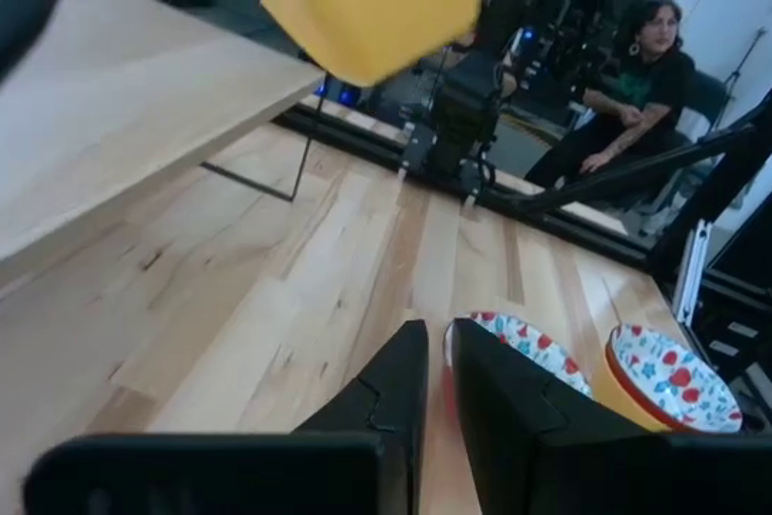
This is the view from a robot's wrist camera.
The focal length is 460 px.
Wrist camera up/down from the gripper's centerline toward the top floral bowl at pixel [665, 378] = down
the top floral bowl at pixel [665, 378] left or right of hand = right
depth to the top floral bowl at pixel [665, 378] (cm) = 44.1
